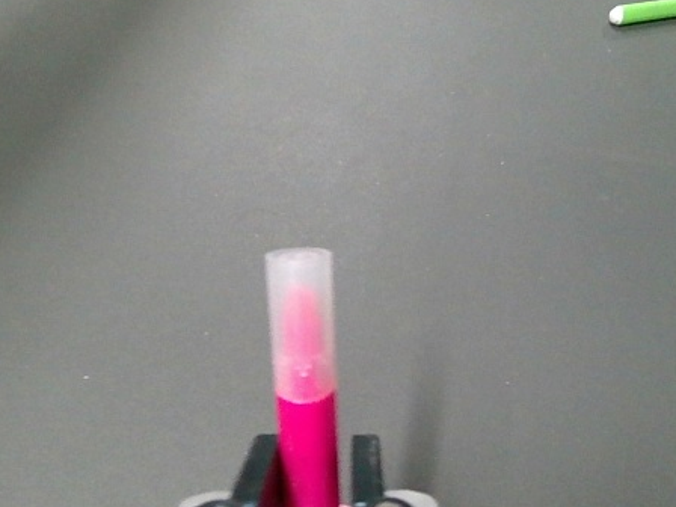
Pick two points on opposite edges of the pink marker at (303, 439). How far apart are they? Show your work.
Real size ≈ 1.4 cm
Edge pixels: (280, 440), (335, 438)
Apparent size = √((335 − 280)² + (440 − 438)²) = 55 px
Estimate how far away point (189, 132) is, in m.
0.418
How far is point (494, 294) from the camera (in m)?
0.344
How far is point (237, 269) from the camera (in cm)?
35.1
